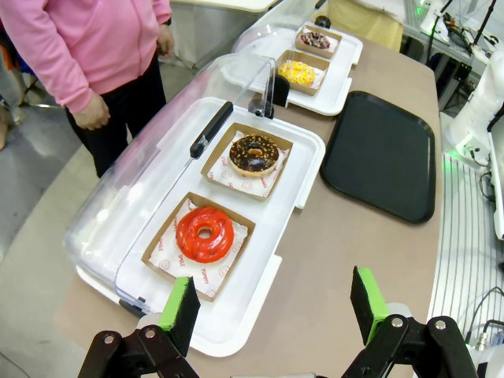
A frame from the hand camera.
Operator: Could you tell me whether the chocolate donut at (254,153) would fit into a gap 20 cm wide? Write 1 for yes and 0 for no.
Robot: 1
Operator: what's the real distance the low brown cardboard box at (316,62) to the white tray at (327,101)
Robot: roughly 15.8 cm
